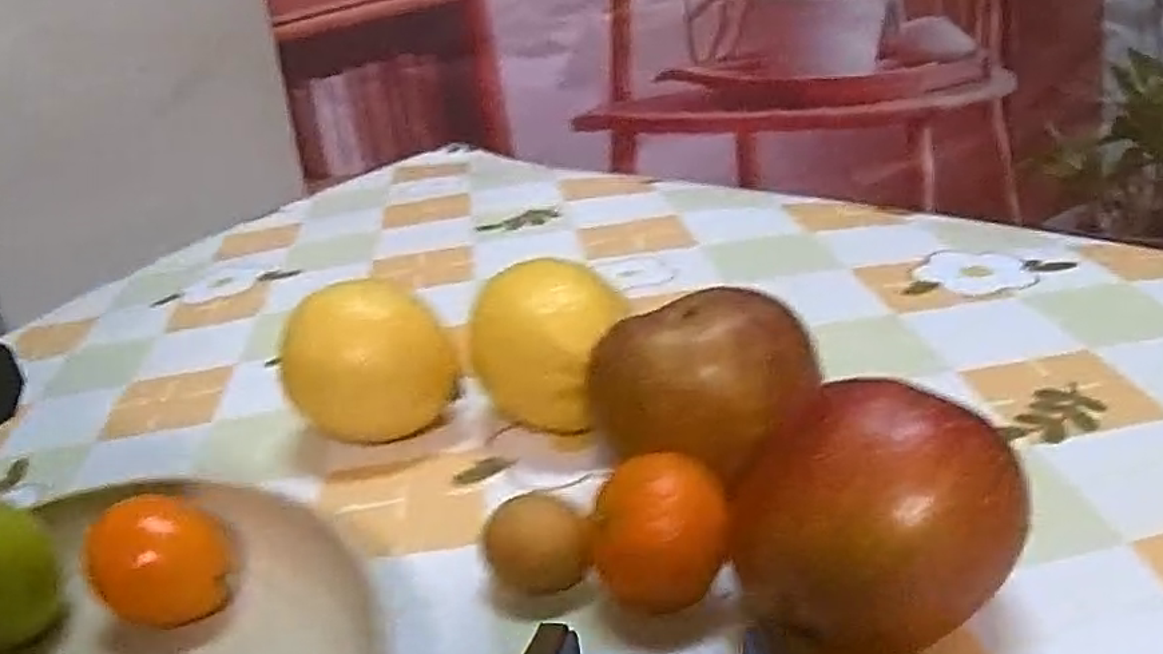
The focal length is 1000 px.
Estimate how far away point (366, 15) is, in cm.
85.9
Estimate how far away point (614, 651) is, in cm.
23.5
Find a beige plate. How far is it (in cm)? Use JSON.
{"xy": [298, 643], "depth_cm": 23.5}
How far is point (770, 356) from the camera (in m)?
0.255
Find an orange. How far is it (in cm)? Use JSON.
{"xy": [662, 504], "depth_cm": 23.1}
